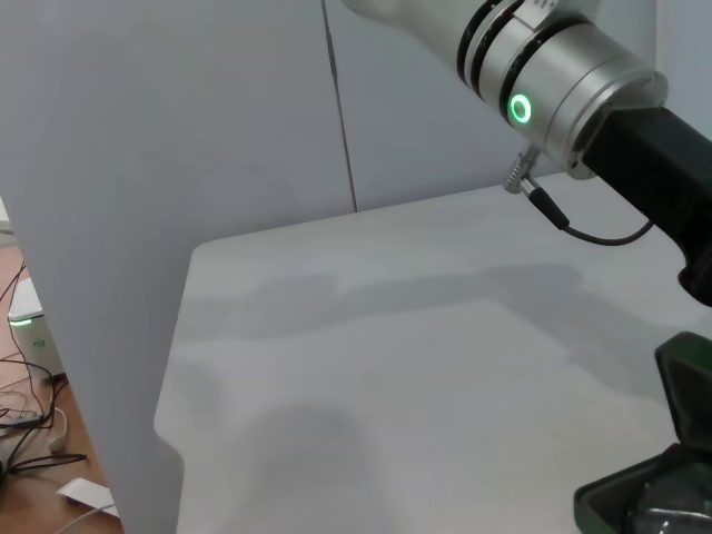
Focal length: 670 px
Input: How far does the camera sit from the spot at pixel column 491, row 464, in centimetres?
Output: 37.5 centimetres
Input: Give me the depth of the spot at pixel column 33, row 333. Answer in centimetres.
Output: 174.2 centimetres
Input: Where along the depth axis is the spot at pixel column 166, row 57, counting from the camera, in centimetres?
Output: 70.5 centimetres
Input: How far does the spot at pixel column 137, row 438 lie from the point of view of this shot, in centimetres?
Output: 86.9 centimetres
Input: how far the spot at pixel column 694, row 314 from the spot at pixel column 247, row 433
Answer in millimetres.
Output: 330 millimetres
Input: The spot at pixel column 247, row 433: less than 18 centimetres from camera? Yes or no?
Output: no
